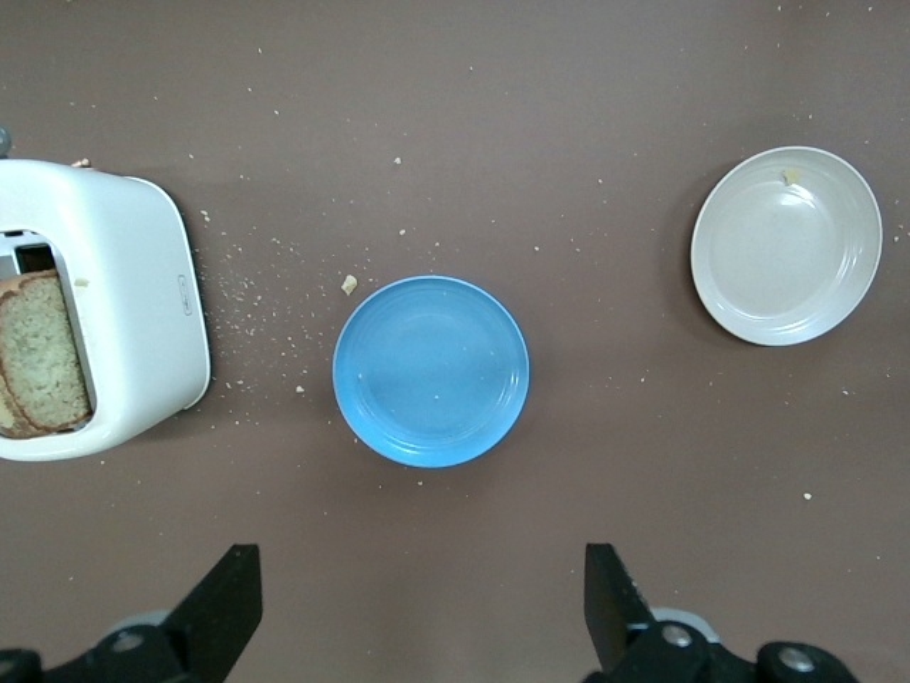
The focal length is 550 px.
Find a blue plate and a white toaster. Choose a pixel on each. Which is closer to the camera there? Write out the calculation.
Blue plate: at (431, 373), depth ~ 57.6 cm
White toaster: at (111, 231), depth ~ 41.5 cm
Compare the depths: 41.5 < 57.6
Answer: white toaster
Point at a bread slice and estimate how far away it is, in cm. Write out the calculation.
Position in the image: (43, 383)
Opposite edges: (45, 271), (45, 434)
Span in pixels = 434 - 271 = 163 px
Physical span ~ 12.2 cm
Depth = focal length * physical span / span in pixels = 550 * 12.2 / 163 = 41.2 cm
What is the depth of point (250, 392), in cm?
57.7
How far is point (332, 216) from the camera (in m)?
0.550
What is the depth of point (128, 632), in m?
0.105
